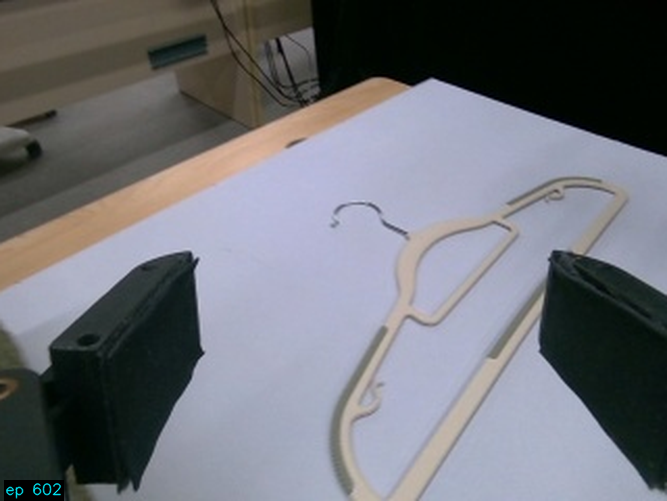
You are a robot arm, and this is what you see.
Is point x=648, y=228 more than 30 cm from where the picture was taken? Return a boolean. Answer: true
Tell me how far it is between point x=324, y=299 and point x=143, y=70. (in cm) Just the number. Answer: 135.6
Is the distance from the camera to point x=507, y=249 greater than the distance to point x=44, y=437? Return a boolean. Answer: true
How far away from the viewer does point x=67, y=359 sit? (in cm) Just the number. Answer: 6.3
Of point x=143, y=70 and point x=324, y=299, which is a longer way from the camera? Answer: point x=143, y=70
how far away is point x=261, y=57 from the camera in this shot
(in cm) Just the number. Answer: 184.2
